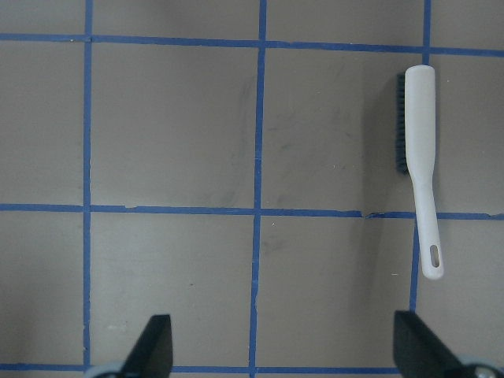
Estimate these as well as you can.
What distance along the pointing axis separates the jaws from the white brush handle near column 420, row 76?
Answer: 34.4 centimeters
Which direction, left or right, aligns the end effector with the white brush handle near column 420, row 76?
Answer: Right
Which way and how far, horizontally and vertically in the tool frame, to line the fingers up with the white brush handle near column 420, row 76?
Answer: Right 21.1 centimeters, then up 17.8 centimeters
